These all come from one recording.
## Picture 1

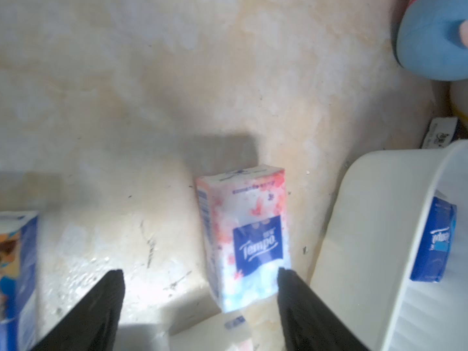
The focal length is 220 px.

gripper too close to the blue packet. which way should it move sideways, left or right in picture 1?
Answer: Left
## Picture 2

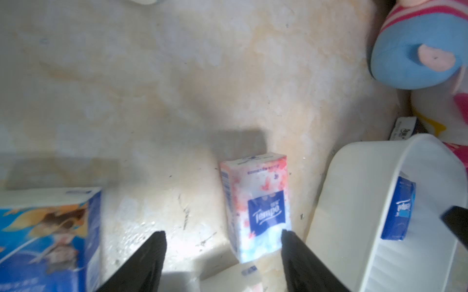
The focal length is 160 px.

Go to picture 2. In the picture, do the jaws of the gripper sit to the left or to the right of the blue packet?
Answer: Left
